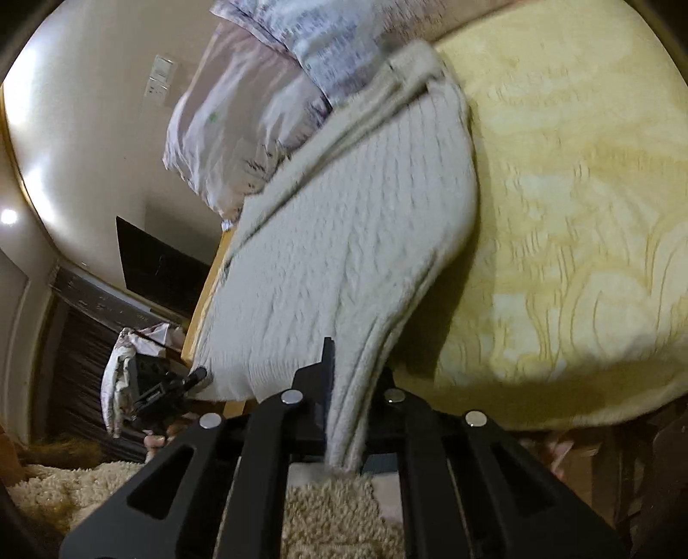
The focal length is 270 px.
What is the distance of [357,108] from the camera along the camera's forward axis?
0.28m

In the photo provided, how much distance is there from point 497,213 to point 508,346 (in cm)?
6.2

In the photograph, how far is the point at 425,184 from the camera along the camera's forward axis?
0.14m

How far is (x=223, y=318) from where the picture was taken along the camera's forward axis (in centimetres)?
35.9

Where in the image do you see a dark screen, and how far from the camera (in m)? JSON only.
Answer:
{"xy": [164, 271], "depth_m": 1.264}

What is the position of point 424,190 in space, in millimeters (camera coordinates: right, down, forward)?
(47, -53, 143)

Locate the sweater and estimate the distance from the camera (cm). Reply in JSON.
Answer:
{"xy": [344, 241], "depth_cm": 18.5}

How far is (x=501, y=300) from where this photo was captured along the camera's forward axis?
93 millimetres

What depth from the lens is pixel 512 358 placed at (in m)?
0.08

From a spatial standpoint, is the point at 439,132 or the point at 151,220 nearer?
the point at 439,132

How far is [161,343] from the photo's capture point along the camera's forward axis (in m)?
0.86

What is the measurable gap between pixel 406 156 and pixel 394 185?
0.03 meters

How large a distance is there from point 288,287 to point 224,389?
0.17 meters

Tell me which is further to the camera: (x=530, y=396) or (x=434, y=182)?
(x=434, y=182)

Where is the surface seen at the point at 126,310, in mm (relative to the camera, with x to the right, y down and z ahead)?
(-2801, 373, 2551)

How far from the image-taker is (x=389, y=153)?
0.20m

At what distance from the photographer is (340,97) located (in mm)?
387

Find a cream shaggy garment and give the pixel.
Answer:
(327, 516)

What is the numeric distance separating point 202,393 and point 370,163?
0.36 m
